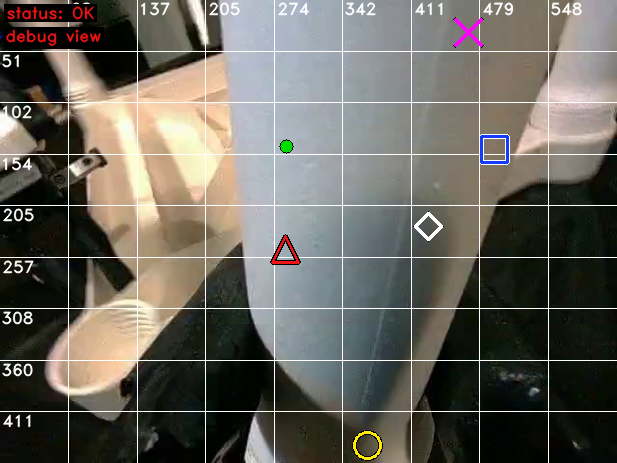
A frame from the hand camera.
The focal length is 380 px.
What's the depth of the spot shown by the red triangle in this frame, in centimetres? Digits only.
6.4
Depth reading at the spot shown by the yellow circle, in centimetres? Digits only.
8.2
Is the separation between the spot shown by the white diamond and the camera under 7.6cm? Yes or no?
Yes.
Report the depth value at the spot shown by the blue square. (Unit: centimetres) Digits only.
5.5
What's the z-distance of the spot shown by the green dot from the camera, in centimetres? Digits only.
5.5
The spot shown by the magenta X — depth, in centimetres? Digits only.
4.4
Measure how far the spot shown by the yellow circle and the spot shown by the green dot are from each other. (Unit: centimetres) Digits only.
6.7
